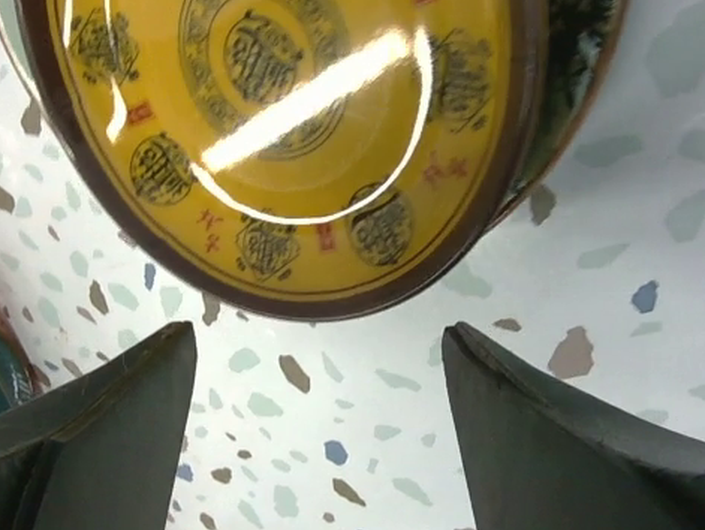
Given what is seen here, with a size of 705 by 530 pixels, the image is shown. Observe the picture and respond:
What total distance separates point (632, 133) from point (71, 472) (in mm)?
148

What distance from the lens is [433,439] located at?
0.791 feet

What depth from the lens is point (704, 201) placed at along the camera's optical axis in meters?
0.16

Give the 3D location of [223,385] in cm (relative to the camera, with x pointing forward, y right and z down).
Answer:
(28.4, -6.3, 5.9)

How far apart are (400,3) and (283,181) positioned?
0.196 feet

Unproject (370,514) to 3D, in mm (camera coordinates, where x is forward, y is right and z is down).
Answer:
(285, 8, 120)

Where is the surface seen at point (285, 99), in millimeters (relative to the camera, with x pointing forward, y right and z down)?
(158, -18, -45)

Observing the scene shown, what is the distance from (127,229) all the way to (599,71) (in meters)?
0.15

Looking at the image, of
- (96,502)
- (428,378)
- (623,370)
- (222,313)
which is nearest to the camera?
(96,502)

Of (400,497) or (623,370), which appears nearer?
(623,370)

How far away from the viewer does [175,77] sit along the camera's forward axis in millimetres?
170

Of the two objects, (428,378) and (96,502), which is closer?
(96,502)

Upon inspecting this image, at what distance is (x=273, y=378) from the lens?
0.870 ft

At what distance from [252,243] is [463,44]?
88 millimetres

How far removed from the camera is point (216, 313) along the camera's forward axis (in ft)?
0.85

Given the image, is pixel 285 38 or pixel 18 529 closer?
pixel 18 529

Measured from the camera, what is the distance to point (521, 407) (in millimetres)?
91

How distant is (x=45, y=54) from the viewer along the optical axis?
0.18 meters

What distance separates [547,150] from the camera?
0.464 ft

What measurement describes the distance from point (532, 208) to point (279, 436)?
0.17 metres

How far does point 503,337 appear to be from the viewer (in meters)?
0.20

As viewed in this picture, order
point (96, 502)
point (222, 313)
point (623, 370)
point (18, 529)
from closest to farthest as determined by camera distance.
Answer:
1. point (18, 529)
2. point (96, 502)
3. point (623, 370)
4. point (222, 313)

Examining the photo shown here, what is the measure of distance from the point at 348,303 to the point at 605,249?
0.08 meters
